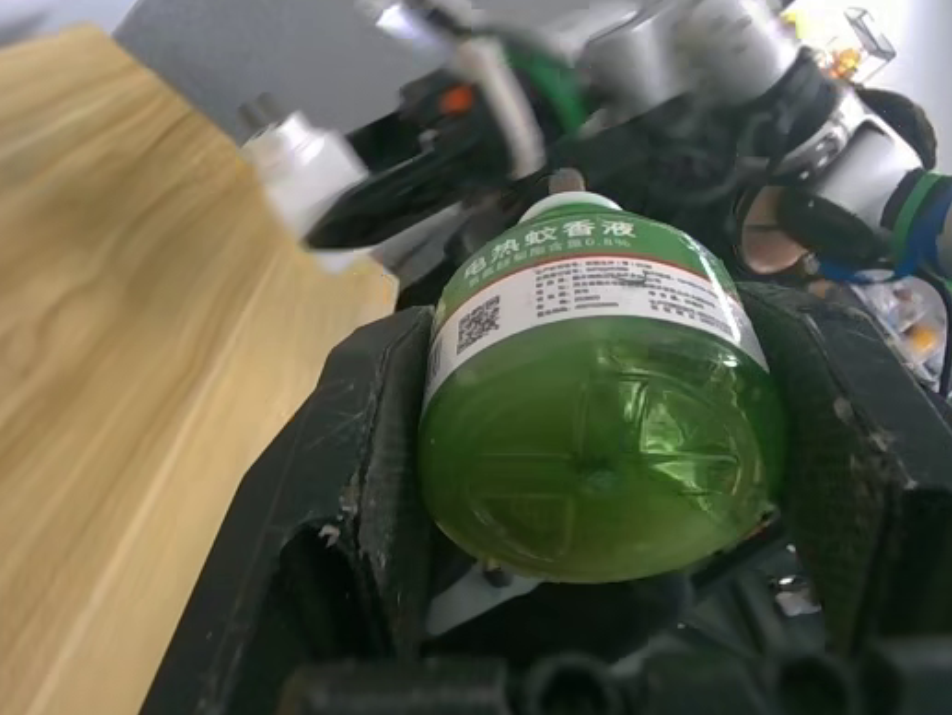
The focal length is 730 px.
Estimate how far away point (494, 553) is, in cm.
8.3
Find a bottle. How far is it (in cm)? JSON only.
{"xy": [595, 395], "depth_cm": 7.1}
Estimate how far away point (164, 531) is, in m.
0.281
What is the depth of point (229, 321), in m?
0.400
